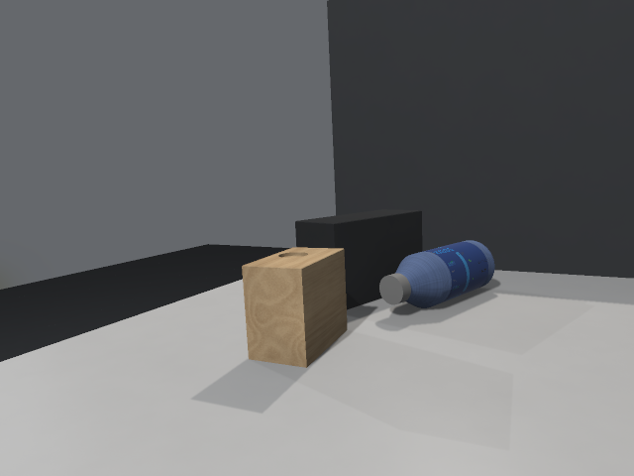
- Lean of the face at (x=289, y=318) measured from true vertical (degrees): 0
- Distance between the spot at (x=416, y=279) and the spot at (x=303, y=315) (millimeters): 159
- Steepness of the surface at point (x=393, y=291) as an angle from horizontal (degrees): 90
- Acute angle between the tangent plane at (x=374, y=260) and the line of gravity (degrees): 0
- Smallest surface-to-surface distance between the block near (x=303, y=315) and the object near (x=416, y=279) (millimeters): 52
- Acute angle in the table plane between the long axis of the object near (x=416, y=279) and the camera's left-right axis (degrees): 42
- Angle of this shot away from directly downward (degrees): 82
